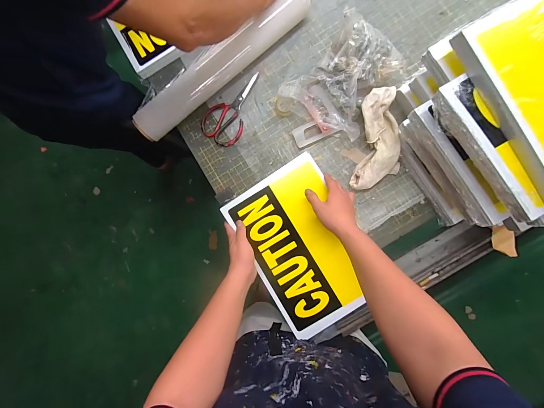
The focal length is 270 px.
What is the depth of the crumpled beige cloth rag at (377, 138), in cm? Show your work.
Opposite edges: (386, 86), (370, 188)
Real size: about 23.9 cm
Size in pixels = sqrt((386 - 370)^2 + (188 - 86)^2) = 103 px
Distance = focal length * real size / size in pixels = 270 * 23.9 / 103 = 62.7 cm
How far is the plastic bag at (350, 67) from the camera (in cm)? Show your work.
Opposite edges: (377, 29), (305, 118)
Real size: about 26.4 cm
Size in pixels = sqrt((377 - 305)^2 + (118 - 29)^2) = 114 px
Distance = focal length * real size / size in pixels = 270 * 26.4 / 114 = 62.5 cm
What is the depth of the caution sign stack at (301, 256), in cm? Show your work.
Opposite edges: (263, 178), (345, 316)
Real size: about 37.6 cm
Size in pixels = sqrt((345 - 263)^2 + (316 - 178)^2) = 161 px
Distance = focal length * real size / size in pixels = 270 * 37.6 / 161 = 63.1 cm
